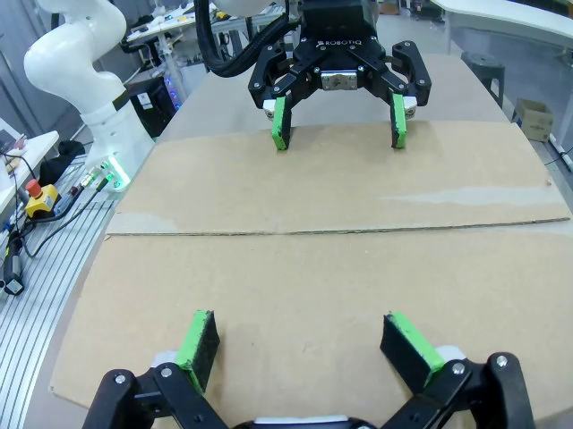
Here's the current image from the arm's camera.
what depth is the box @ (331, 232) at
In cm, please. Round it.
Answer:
I'd say 19 cm.
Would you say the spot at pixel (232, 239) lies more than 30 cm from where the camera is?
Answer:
no
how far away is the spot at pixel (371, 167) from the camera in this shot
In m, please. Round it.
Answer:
The depth is 0.23 m.
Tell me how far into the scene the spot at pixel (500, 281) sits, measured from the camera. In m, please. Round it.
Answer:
It's about 0.16 m away.
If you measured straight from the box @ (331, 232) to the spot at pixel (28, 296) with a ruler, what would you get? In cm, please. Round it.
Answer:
It's about 69 cm.
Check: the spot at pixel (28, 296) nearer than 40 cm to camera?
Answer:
no
